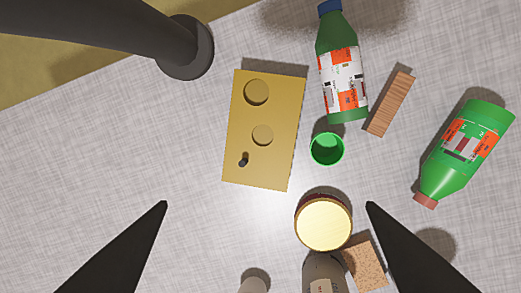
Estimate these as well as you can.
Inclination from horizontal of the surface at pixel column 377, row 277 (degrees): 0 degrees
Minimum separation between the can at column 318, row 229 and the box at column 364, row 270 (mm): 6 mm
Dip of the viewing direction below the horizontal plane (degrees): 79 degrees
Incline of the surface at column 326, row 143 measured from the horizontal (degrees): 0 degrees
